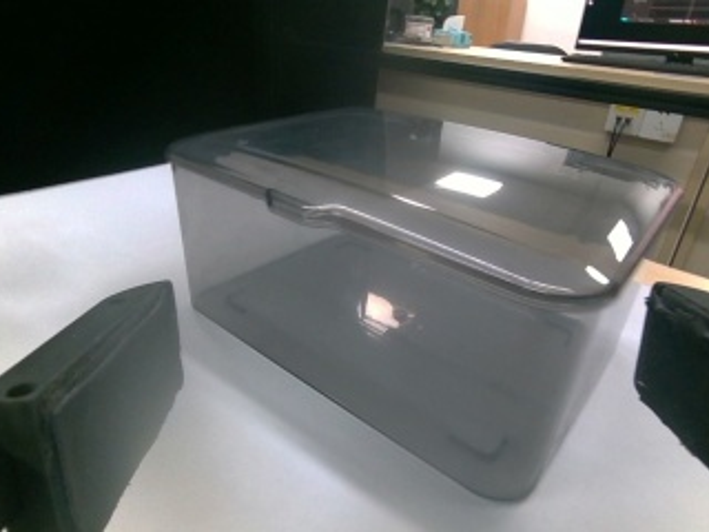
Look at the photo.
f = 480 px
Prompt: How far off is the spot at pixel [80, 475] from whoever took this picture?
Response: approx. 2.4 inches

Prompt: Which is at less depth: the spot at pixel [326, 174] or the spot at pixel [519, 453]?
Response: the spot at pixel [519, 453]

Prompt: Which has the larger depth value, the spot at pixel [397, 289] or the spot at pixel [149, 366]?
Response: the spot at pixel [397, 289]

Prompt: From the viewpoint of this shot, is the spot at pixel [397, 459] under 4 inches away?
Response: nope

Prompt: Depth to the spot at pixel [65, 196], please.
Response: approx. 18.3 inches

